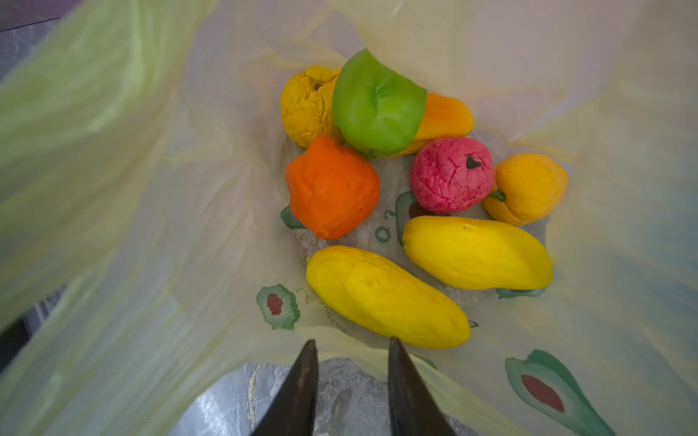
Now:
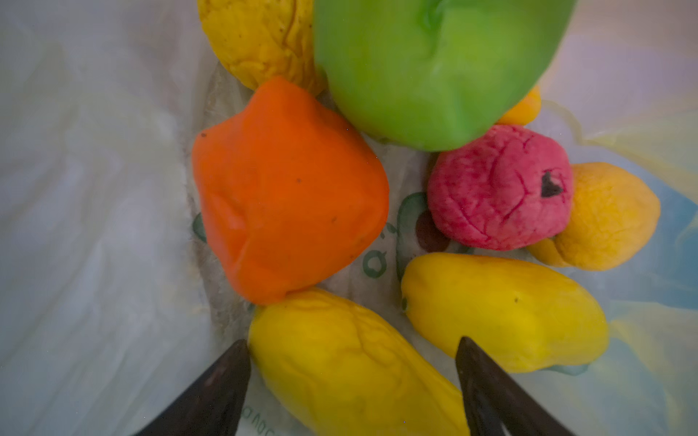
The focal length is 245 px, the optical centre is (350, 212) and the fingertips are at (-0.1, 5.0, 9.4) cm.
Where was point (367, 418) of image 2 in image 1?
[374, 288]
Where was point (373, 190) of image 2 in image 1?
[367, 175]
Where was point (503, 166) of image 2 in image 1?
[440, 155]
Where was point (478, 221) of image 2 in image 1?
[437, 190]
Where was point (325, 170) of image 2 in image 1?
[343, 168]
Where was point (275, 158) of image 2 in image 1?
[321, 164]
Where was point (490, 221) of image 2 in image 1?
[442, 188]
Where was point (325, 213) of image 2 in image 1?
[345, 182]
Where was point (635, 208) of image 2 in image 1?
[546, 172]
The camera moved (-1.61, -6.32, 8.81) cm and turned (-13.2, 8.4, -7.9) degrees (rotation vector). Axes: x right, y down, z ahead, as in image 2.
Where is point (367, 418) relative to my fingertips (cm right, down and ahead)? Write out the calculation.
Match in image 1: (374, 288)
Lens distortion: small
Corrected for the turn = (374, 288) rotated by (13.2, -8.4, 7.9) degrees = (331, 229)
Shift in y = 229 − 418 = -189 px
Pixels from centre = 229 − 212 = 17 px
Depth = (focal length × move down − pixels from centre × move ahead) / shift = (245 × (-6.32) − 17 × 8.81) / (-189) = (-1548.4 − 149.77) / (-189) = -1698.17 / (-189) = 9.0 cm
Right of the camera ≈ 0.6 cm
Down from the camera ≈ 7.1 cm
Offset = (right, down, depth) − fingertips = (0.6, 7.1, 9.0) − (-0.1, 5.0, 9.4) = (0.7, 2.1, -0.4) cm
Between the fingers? maybe
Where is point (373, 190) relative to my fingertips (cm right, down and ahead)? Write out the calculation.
Match in image 1: (367, 175)
Lens distortion: small
Corrected for the turn = (367, 175) rotated by (13.2, -8.4, 7.9) degrees = (340, 115)
Shift in y = 115 − 190 = -75 px
Pixels from centre = 115 − 212 = -97 px
Depth = (focal length × move down − pixels from centre × move ahead) / shift = (245 × (-6.32) − (-97) × 8.81) / (-75) = (-1548.4 − (-854.57)) / (-75) = -693.83 / (-75) = 9.3 cm
Right of the camera = (x − centre x) × depth / focal length = (373 − 350) × 9.3 / 245 = 0.9 cm
Down from the camera = (y − centre y) × depth / focal length = (190 − 212) × 9.3 / 245 = -0.8 cm
Offset = (right, down, depth) − fingertips = (0.9, -0.8, 9.3) − (-0.1, 5.0, 9.4) = (1.0, -5.8, -0.1) cm
Between the fingers? no
